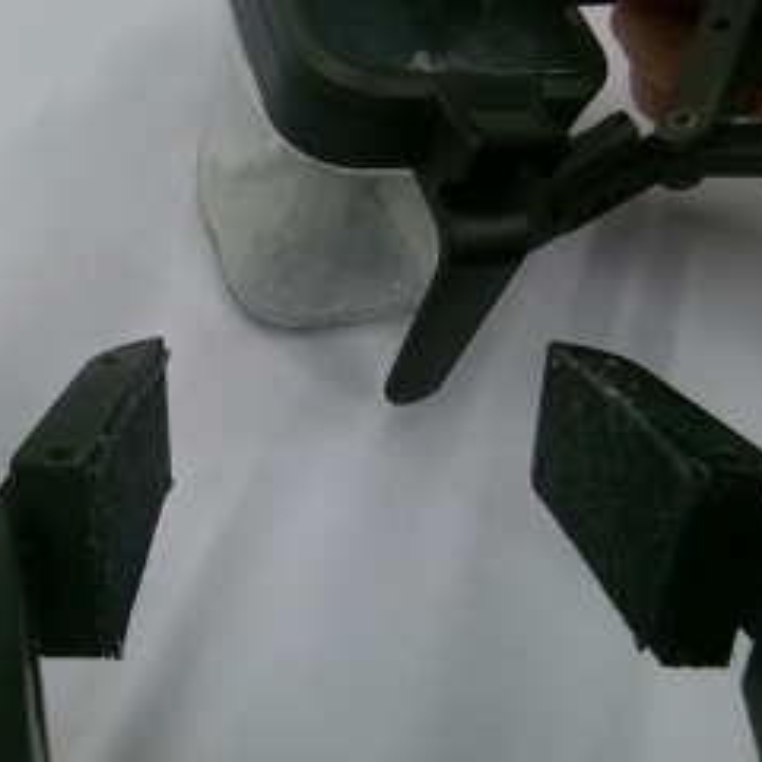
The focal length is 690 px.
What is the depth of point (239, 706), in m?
0.149
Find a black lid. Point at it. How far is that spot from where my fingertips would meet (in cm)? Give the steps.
Where the fingertips would meet: pixel (348, 420), depth ≈ 11.2 cm
Black lid: pixel (376, 71), depth ≈ 13.2 cm
Forward = object depth - fingertip depth = 13.2 - 11.2 = 2.0 cm
Right of the fingertips ≈ 0.7 cm
Down from the fingertips ≈ -6.6 cm
Distance = sqrt(forward^2 + right^2 + down^2) = sqrt(2.0^2 + 0.7^2 + (-6.6)^2) = 6.9 cm
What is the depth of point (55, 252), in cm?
19.7
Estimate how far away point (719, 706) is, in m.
0.171
